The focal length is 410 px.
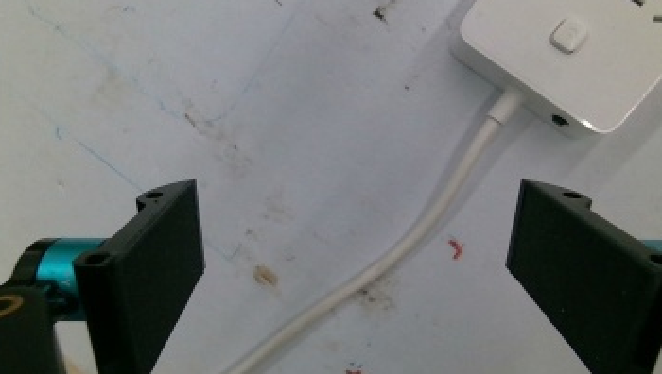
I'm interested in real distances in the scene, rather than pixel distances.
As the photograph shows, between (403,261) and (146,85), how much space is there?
0.187 meters

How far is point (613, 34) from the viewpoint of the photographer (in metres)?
0.183

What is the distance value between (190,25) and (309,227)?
5.46 inches

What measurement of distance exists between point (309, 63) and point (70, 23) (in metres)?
0.156

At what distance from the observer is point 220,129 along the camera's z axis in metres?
0.244

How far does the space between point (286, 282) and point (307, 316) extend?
0.93 inches

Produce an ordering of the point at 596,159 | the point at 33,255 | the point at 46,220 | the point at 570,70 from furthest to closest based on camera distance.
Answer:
the point at 46,220, the point at 596,159, the point at 570,70, the point at 33,255

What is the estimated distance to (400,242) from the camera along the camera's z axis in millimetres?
229

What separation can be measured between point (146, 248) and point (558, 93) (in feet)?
0.602

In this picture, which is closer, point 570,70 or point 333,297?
point 570,70

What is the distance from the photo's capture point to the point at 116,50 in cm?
25.1

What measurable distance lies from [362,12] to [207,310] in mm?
199

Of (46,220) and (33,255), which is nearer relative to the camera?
(33,255)

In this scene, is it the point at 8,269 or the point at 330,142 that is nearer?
the point at 330,142

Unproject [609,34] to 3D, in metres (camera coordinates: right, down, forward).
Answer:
(0.121, -0.066, 0.183)

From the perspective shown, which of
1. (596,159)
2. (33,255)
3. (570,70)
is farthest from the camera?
(596,159)

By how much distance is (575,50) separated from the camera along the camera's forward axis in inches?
7.28

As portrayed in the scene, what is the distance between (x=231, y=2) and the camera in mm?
238

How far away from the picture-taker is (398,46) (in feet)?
0.738

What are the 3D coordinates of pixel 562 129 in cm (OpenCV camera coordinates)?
(11.5, -2.9, 20.8)

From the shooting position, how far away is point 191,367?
0.847 feet

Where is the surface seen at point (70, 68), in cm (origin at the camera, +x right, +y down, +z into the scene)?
(-16.5, -7.5, 25.7)

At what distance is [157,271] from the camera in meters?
0.084
